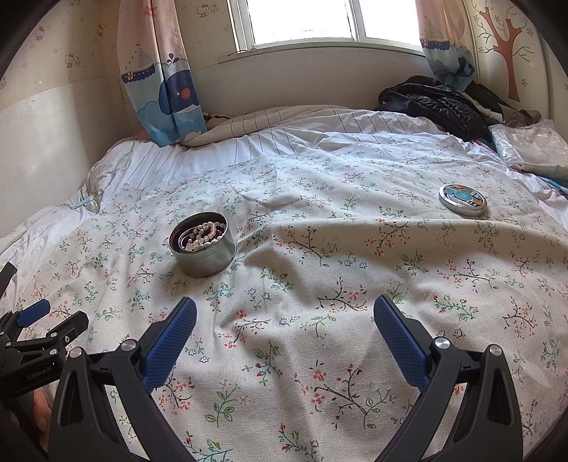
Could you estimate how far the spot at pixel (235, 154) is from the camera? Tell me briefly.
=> That's 71.6 cm.
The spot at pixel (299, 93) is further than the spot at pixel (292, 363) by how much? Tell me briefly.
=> 79.5 cm.
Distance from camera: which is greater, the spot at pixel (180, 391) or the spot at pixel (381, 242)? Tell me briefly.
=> The spot at pixel (381, 242) is the farther one.
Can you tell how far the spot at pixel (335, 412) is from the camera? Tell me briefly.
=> It's 12.6 cm away.
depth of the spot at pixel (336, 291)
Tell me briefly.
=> Depth: 23.5 cm.
